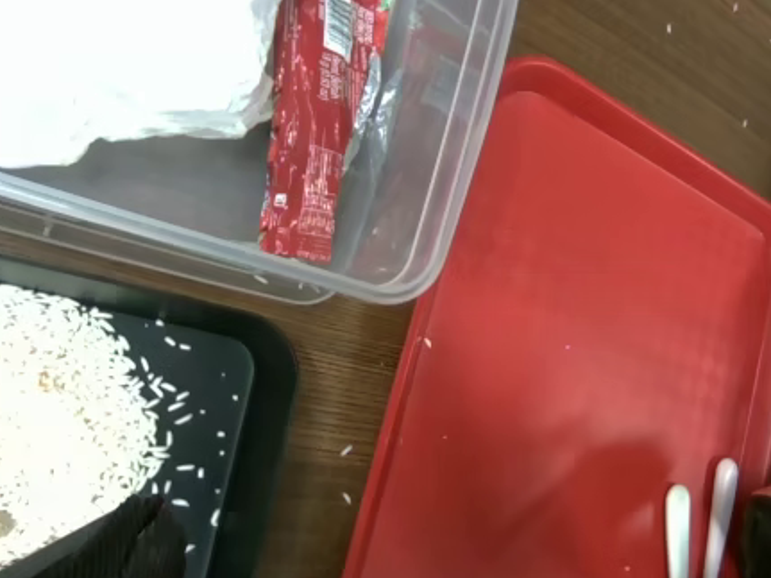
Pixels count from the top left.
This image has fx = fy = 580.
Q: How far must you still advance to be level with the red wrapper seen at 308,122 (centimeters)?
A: About 18.8 cm
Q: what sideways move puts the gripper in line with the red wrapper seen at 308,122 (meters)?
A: Left: 0.064 m
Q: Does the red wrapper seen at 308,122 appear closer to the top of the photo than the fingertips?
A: Yes
